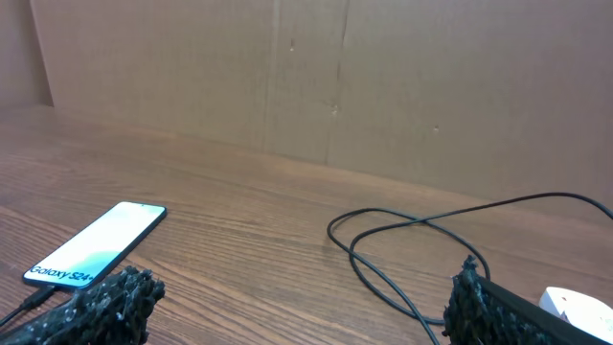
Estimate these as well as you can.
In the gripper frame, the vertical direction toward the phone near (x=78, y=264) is down.
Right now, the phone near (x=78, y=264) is 0.350 m from the gripper tips.
